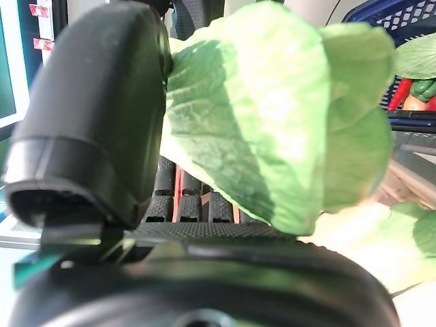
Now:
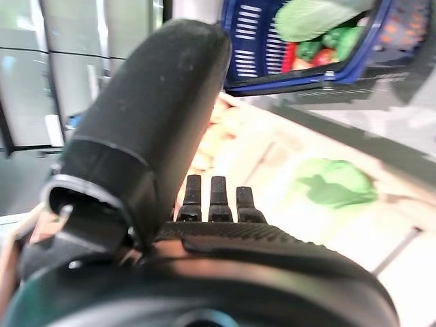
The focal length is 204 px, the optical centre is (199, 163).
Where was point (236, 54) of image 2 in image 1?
hidden
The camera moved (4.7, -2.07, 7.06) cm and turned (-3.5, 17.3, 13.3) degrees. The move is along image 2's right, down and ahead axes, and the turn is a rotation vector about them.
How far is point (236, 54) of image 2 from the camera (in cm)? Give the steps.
In image 1: hidden, so can't triangulate
Depth by eye ≈ 65.6 cm
